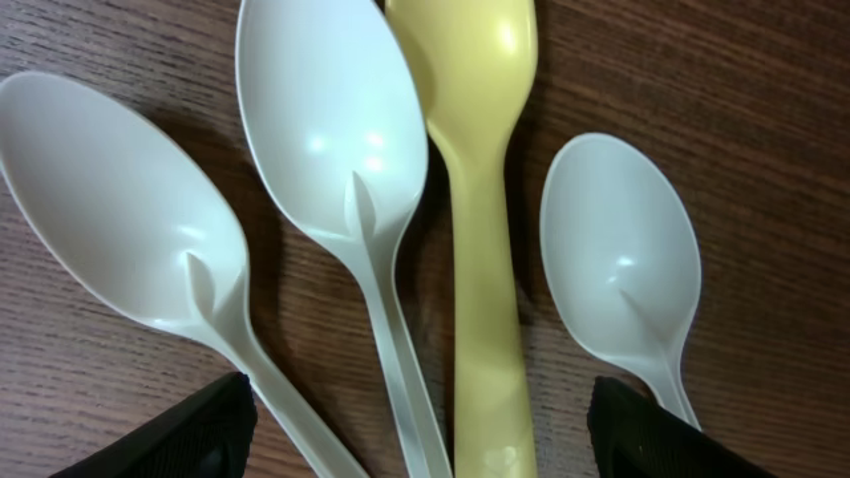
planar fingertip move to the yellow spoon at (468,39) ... right by 1 cm, up by 7 cm
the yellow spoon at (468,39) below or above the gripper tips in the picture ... above
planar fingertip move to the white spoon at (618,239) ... right by 5 cm, up by 3 cm
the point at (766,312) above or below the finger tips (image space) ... above
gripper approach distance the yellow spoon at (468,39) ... 3 cm
